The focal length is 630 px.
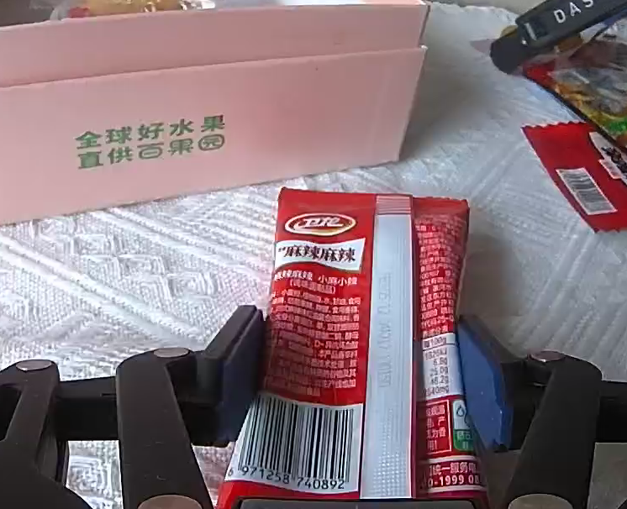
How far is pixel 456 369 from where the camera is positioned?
13.4 centimetres

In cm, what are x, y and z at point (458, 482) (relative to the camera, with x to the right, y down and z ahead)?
(2.8, 4.6, 11.6)

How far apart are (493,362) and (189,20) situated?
124 mm

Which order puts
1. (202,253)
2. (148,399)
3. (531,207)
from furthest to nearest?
1. (531,207)
2. (202,253)
3. (148,399)

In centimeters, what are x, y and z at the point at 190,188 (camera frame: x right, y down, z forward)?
(-4.2, -2.2, 21.0)

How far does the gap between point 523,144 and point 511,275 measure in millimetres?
93

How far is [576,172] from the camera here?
256 millimetres

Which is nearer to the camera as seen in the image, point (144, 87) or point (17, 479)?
point (17, 479)

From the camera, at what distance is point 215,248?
0.646 feet

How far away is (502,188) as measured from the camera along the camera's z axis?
0.246m

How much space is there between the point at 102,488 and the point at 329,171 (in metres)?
0.145

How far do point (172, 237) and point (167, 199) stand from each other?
1.8 cm

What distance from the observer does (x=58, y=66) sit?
0.160m

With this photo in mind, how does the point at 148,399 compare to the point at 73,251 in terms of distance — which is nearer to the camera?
the point at 148,399

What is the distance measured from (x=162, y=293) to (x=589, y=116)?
21.3 centimetres

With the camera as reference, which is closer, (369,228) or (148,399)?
(148,399)

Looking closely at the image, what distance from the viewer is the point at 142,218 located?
0.200 m

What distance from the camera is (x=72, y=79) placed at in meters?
0.165

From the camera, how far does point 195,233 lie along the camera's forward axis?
20.0 cm

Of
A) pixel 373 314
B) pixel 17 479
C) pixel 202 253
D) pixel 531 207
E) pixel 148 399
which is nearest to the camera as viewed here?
pixel 17 479

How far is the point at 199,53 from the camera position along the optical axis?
17.8 cm

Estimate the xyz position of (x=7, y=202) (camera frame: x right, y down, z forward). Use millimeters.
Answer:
(-96, -14, 181)

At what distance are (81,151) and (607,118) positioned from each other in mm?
230
